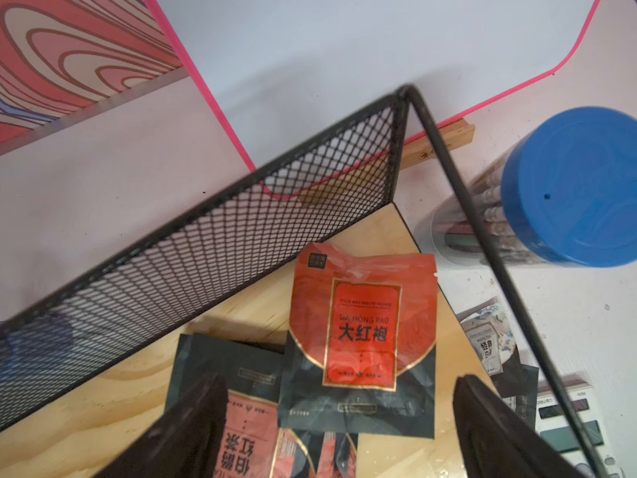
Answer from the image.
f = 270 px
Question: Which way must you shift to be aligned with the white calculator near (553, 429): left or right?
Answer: Hmm, right.

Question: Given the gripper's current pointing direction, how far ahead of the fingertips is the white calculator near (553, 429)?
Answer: 10.5 centimetres more.

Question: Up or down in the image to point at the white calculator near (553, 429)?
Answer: The answer is down.

